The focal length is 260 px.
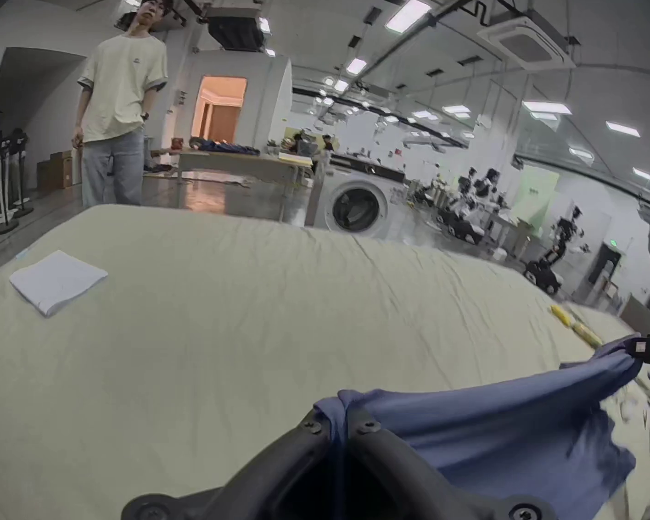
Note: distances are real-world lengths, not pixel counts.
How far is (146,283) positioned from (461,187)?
6.40 meters

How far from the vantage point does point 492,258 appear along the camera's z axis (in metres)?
4.02

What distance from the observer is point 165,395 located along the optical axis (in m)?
0.23

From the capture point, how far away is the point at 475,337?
479mm

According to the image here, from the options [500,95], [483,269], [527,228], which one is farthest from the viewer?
[500,95]

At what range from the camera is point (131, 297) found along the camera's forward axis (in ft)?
1.15

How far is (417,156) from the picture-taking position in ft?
25.51

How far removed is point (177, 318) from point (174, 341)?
0.161 ft

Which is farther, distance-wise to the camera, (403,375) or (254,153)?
(254,153)

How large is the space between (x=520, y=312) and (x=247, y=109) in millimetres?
6676

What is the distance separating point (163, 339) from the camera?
0.30 meters

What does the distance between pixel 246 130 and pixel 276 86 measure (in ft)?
4.23

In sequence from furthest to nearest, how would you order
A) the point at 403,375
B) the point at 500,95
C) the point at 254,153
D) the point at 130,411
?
the point at 500,95 → the point at 254,153 → the point at 403,375 → the point at 130,411

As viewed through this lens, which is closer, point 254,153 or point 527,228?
point 254,153

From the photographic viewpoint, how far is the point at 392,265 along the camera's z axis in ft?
2.45

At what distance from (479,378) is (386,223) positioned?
1691 mm

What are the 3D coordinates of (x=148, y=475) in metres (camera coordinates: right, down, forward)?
(-0.165, 0.183, 0.140)

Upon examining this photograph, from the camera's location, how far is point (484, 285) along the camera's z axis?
0.79 meters

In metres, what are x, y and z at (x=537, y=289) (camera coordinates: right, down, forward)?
(1.044, 0.107, 0.997)

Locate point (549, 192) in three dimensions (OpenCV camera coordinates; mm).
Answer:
(4412, -1544, 3830)

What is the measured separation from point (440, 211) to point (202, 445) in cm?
641.4

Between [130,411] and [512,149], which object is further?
[512,149]

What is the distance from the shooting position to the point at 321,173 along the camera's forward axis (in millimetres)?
1817
